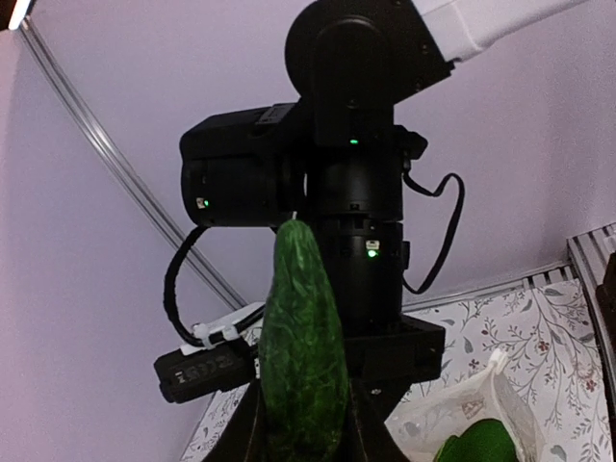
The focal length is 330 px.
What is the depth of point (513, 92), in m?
0.346
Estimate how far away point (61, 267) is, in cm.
48.1
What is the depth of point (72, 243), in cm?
51.2
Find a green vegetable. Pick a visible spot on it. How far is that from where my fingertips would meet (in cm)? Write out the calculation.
Where the fingertips would meet: pixel (306, 392), depth ≈ 9.4 cm
Green vegetable: pixel (304, 379), depth ≈ 6.9 cm
Forward = object depth − fingertip depth = 6.9 − 9.4 = -2.5 cm
Right of the fingertips ≈ 0.0 cm
Down from the fingertips ≈ -1.7 cm
Straight-line distance = √(forward² + right² + down²) = √((-2.5)² + 0.0² + (-1.7)²) = 3.0 cm
